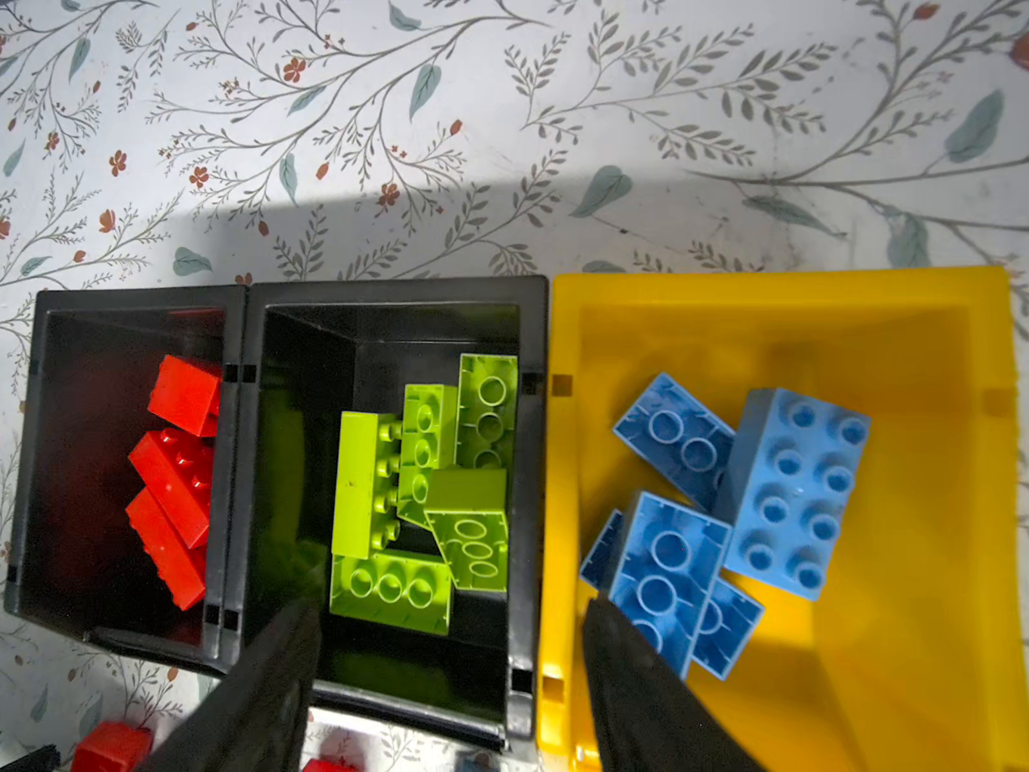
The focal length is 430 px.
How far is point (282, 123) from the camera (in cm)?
27.4
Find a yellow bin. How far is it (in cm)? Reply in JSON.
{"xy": [879, 677], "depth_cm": 14.6}
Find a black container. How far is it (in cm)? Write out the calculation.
Position in the image: (85, 585)
Endpoints: (113, 650), (135, 289)
Apparent span = √((135 − 113)² + (650 − 289)²) = 362 px
Actual span ≈ 17.6 cm
Distance from the camera = focal length × actual span ÷ apparent span = 430 × 17.6 ÷ 362 = 20.9 cm
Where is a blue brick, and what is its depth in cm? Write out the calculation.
Position in the image: (797, 451)
Endpoints: (760, 579), (813, 398)
Apparent span = √((813 − 760)² + (579 − 398)²) = 189 px
Actual span ≈ 6.1 cm
Distance from the camera = focal length × actual span ÷ apparent span = 430 × 6.1 ÷ 189 = 13.9 cm
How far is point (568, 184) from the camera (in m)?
0.226
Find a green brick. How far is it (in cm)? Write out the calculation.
Position in the image: (394, 588)
Endpoints: (332, 580), (452, 597)
Apparent span = √((452 − 332)² + (597 − 580)²) = 121 px
Actual span ≈ 6.5 cm
Distance from the camera = focal length × actual span ÷ apparent span = 430 × 6.5 ÷ 121 = 23.1 cm
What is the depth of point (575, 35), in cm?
23.1
